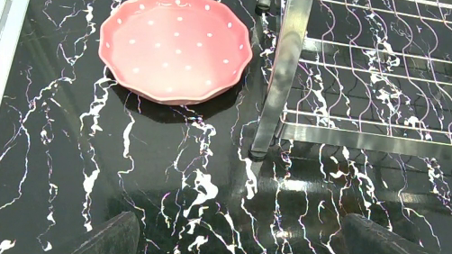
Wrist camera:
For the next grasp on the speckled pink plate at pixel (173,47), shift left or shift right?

left

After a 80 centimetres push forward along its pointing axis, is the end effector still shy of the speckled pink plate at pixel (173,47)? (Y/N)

N

